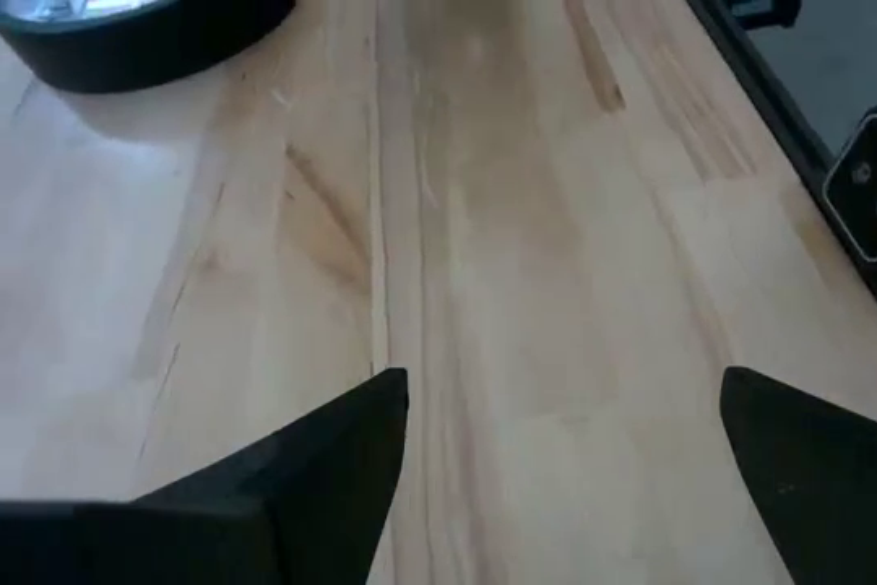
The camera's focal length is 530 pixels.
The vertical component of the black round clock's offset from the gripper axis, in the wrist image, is 8.9 centimeters up.
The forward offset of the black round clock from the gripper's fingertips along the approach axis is 24.0 centimeters.
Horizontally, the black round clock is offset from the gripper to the left.
